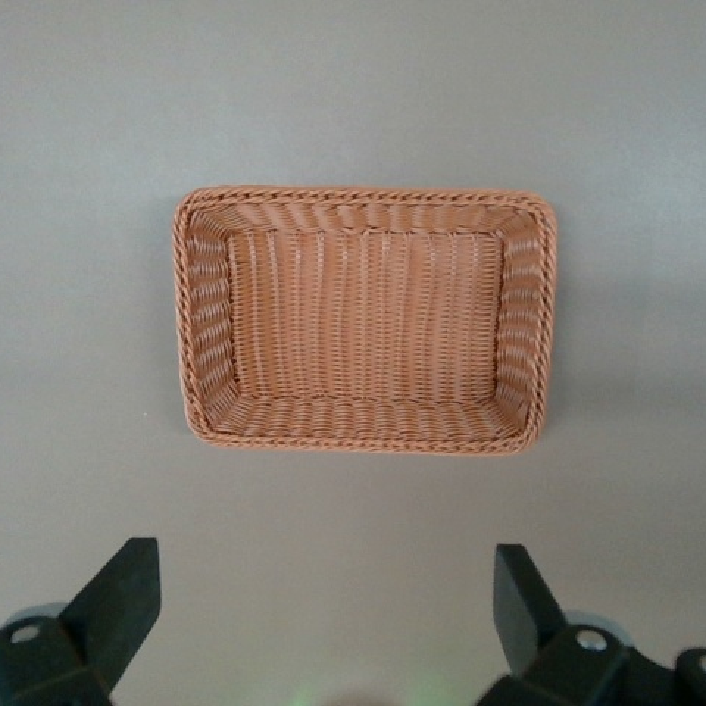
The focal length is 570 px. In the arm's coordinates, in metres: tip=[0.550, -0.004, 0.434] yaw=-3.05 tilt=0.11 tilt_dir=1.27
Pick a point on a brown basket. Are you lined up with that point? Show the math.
Brown basket: at (374, 319)
Spot straight below the gripper: (370, 342)
Offset right in the picture ≈ 0.004 m
Offset up in the picture ≈ 0.023 m
Picture right, in the arm's axes = (cos(yaw), sin(yaw)) = (cos(-3.05), sin(-3.05)) = (-0.996, -0.091)
Picture up, in the arm's axes = (-sin(yaw), cos(yaw)) = (0.091, -0.996)
Move = offset right × picture right + offset up × picture up = 0.004 × (-0.996, -0.091) + 0.023 × (0.091, -0.996) = (-0.002, -0.023) m
Target = tip + move = (0.550, -0.004) + (-0.002, -0.023) = (0.548, -0.027) m
Length of the move = √((-0.002)² + (-0.023)²) = 0.023 m
Lined up (within 0.02 m)? 0.023 ≥ 0.02, so no
